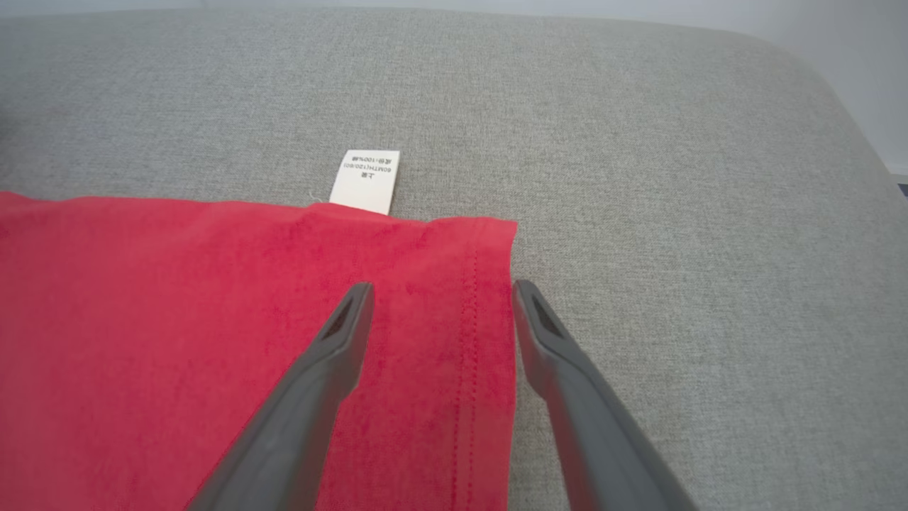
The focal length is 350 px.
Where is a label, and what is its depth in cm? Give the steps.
Pixel: (366, 181)
Edges: (337, 170), (395, 183)
Size in pixels = sqrt((395 - 337)**2 + (183 - 170)**2) = 59 px
Physical size ~ 2.9 cm
Depth = focal length * physical size / size in pixels = 350 * 2.9 / 59 = 17.2 cm
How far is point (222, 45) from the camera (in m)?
0.213
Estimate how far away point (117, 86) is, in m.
0.190
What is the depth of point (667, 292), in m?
0.154
